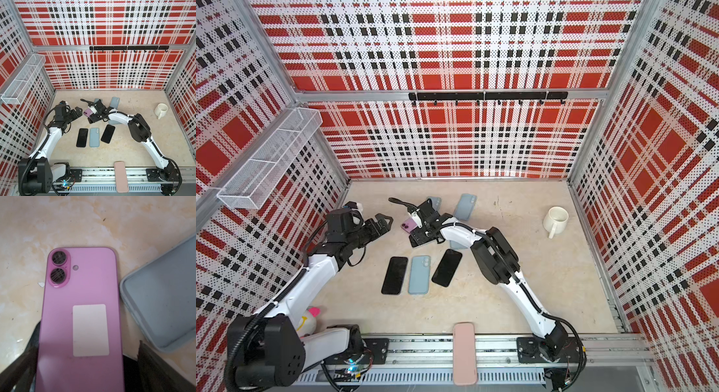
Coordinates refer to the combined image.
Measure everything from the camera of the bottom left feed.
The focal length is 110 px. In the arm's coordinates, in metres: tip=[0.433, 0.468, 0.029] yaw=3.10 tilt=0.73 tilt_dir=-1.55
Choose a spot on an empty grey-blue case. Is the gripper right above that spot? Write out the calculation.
Empty grey-blue case: pixel (182, 301)
Going straight down, the gripper lands at: (86, 354)
Offset right in the image ≈ 0.094 m
Offset up in the image ≈ 0.043 m
Image right, in the arm's axes = (cos(yaw), sin(yaw)) = (cos(3.10), sin(3.10)) = (-0.999, 0.042)
Image up, in the arm's axes = (-sin(yaw), cos(yaw)) = (-0.042, -0.999)
Move = offset right × image right + offset up × image up = 0.094 × (-0.999, 0.042) + 0.043 × (-0.042, -0.999) = (-0.096, -0.039) m
Goal = tip + move = (0.433, 0.468) + (-0.096, -0.039) = (0.337, 0.429) m
Distance to move = √((-0.096)² + (-0.039)²) = 0.104 m
Lined up (within 0.02 m)? 0.104 ≥ 0.02, so no
